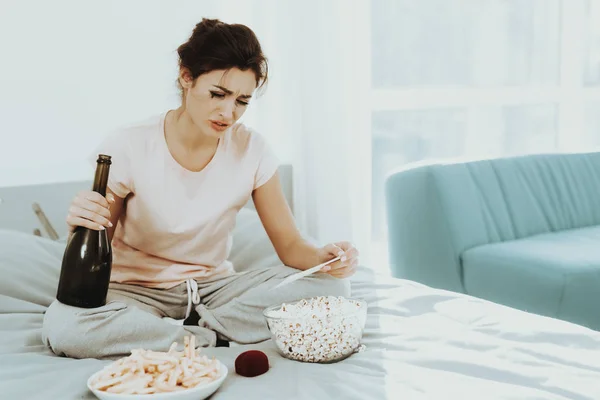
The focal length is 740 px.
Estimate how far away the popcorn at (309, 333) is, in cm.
140.4
